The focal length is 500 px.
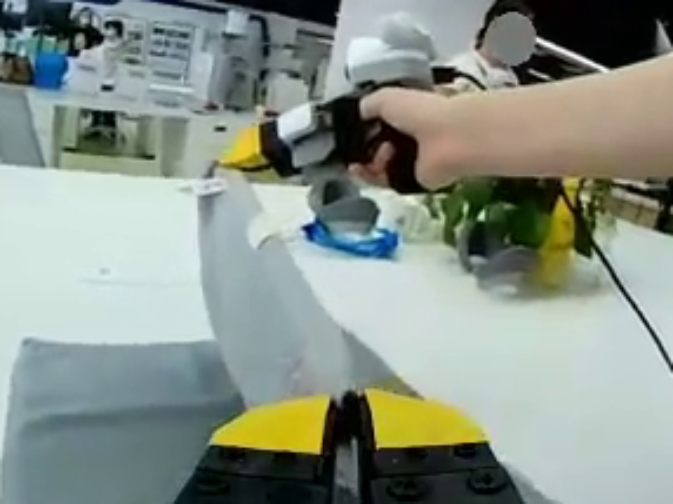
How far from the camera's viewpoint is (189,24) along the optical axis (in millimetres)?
5230

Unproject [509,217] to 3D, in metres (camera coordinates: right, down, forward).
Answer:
(0.311, -0.056, 0.862)

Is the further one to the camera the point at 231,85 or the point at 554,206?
the point at 231,85

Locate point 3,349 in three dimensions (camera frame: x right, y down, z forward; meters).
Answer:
(-0.318, 0.107, 0.396)

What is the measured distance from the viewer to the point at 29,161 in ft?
4.347

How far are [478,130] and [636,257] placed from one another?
1.159 metres

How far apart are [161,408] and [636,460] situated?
1.436 ft

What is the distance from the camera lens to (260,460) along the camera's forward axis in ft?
0.286

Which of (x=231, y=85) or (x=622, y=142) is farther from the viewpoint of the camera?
(x=231, y=85)

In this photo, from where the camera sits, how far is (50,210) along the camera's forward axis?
77.9 centimetres

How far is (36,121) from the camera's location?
2324mm

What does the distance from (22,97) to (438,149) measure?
1.604 metres

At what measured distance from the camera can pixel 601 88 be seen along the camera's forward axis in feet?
0.851

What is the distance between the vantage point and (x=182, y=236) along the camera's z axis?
81.0 cm

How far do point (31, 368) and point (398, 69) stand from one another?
41.3 cm

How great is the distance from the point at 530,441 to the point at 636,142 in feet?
0.985

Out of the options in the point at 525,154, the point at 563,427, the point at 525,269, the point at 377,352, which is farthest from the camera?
the point at 525,269

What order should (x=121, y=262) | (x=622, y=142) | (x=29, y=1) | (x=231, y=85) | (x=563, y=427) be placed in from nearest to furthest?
(x=622, y=142)
(x=563, y=427)
(x=121, y=262)
(x=231, y=85)
(x=29, y=1)

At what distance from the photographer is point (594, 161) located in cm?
27.0

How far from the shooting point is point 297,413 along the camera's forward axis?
0.105m

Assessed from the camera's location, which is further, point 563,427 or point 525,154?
point 563,427

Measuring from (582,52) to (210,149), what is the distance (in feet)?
13.093

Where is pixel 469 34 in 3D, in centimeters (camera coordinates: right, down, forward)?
(103.5, -167.4, 351.2)
